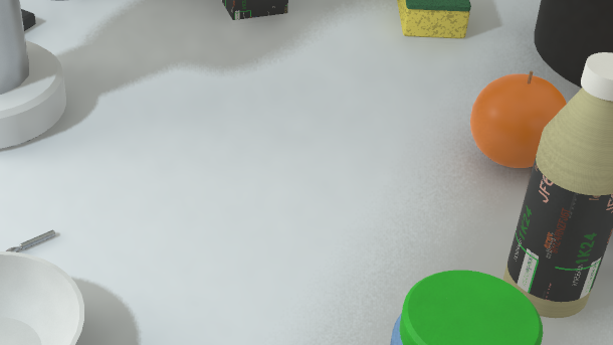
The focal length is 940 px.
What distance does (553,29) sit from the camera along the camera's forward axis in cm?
84.7

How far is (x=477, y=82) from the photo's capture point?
0.83 meters

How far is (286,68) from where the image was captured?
0.84m

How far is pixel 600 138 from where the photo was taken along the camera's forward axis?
536 mm

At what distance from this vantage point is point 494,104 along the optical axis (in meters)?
0.70

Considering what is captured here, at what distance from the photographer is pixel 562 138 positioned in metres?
0.55

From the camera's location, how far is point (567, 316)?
0.61 meters

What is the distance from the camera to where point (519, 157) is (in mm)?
708
